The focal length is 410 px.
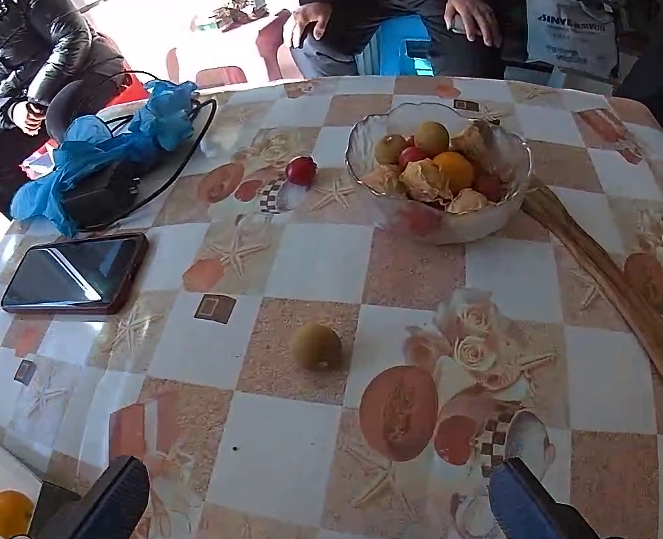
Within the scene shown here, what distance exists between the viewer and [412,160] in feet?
0.874

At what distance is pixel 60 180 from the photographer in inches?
12.60

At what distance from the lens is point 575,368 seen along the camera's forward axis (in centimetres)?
20.1

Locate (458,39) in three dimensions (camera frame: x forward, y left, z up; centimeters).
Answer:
(75.5, -26.8, 50.2)

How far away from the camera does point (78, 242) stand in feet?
1.061

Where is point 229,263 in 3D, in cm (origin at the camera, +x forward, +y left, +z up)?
(28.2, 7.1, 0.5)

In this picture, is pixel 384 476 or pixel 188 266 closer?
pixel 384 476

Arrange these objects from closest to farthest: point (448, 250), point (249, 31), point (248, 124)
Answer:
point (448, 250), point (248, 124), point (249, 31)

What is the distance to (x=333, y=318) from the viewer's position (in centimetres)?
24.3

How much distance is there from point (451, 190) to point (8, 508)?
0.340 meters

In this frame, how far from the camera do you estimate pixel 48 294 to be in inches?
11.47

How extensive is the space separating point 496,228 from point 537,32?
1.363m

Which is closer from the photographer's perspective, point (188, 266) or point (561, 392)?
point (561, 392)

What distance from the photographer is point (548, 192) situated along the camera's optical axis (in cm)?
27.9

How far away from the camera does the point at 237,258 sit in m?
0.284

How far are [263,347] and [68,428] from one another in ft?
0.486

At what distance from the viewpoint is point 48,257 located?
321 millimetres

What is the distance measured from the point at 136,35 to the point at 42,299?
1.536m

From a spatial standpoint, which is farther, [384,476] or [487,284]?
[487,284]

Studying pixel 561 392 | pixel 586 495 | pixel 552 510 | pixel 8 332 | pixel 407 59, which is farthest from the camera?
pixel 407 59

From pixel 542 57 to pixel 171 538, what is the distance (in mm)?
1608

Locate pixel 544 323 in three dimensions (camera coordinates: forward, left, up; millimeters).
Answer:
(221, -128, -28)

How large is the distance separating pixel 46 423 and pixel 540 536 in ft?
0.974
